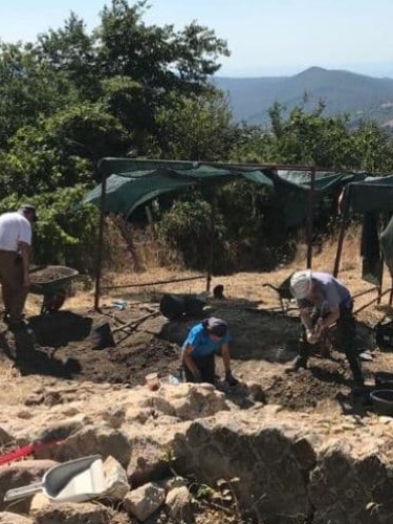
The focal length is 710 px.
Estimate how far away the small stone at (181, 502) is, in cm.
464.5
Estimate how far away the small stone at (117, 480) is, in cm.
456.1
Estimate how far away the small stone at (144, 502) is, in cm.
450.0
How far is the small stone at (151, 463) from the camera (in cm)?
487.5
